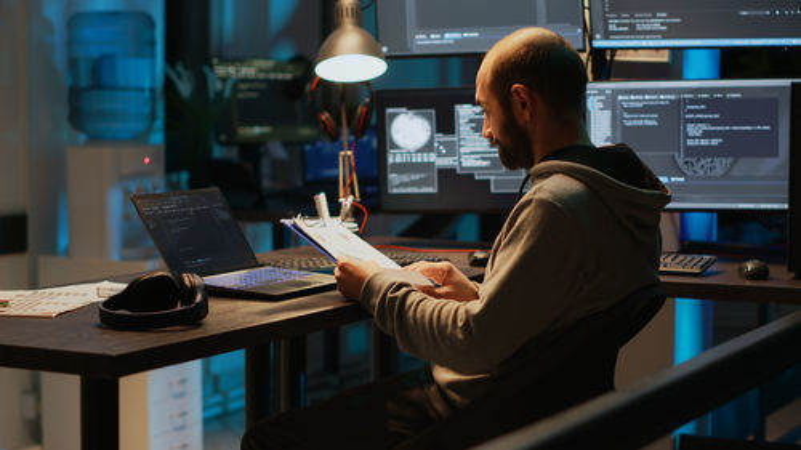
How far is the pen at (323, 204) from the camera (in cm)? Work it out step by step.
Edges: (319, 192), (324, 220)
Real size across the line of sight ≈ 6.4 cm
Apparent size = √((324 - 319)² + (220 - 192)²) = 28 px
Focal length ≈ 980 px
Distance from the camera = focal length · real size / apparent size = 980 · 6.4 / 28 = 224.0 cm
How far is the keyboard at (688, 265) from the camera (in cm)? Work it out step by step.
Edges: (659, 261), (714, 265)
Real size across the line of sight ≈ 13.6 cm
Apparent size = √((714 - 659)² + (265 - 261)²) = 55 px
Distance from the camera = focal length · real size / apparent size = 980 · 13.6 / 55 = 242.3 cm
